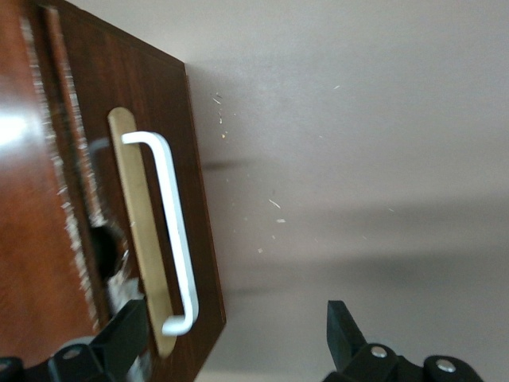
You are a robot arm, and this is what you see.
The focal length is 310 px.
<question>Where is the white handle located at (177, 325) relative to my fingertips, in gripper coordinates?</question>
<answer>Left: 53 mm / down: 50 mm / forward: 77 mm.</answer>
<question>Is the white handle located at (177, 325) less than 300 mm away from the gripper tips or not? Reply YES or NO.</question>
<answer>YES.</answer>
